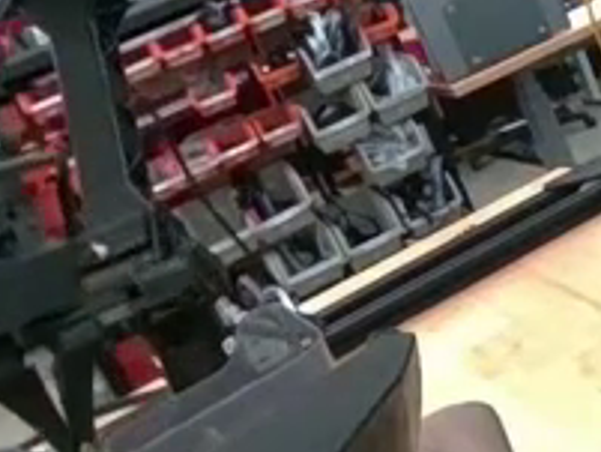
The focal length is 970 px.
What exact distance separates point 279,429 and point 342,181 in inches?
95.30

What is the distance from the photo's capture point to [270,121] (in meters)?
2.430

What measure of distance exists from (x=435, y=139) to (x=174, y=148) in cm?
62.8

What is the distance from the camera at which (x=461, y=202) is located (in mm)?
2476

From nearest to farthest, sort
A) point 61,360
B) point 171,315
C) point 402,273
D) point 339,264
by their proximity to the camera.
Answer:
point 61,360 → point 171,315 → point 402,273 → point 339,264

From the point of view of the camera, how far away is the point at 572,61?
3.219 m

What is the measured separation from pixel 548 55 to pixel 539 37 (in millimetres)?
81

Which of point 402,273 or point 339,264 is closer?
point 402,273

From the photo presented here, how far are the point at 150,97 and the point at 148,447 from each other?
1.960 m

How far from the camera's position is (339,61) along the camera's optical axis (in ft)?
7.615

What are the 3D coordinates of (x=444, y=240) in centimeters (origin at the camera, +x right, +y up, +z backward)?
(12.7, -1.3, -84.8)

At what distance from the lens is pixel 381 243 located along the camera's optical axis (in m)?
2.390

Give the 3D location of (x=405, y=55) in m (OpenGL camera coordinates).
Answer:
(0.263, 0.424, -2.409)

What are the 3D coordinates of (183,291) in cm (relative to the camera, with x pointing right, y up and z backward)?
(-6.4, -3.8, -59.8)

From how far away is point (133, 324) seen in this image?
1.976ft

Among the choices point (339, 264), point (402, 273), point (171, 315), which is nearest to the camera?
point (171, 315)

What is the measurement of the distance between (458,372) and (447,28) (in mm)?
1837

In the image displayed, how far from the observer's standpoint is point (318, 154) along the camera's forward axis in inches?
97.05

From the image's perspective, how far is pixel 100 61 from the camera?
790 millimetres

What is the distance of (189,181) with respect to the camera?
2.417 meters

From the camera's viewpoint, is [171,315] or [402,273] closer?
[171,315]

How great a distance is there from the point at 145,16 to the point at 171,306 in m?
1.829

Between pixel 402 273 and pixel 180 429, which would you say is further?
pixel 402 273
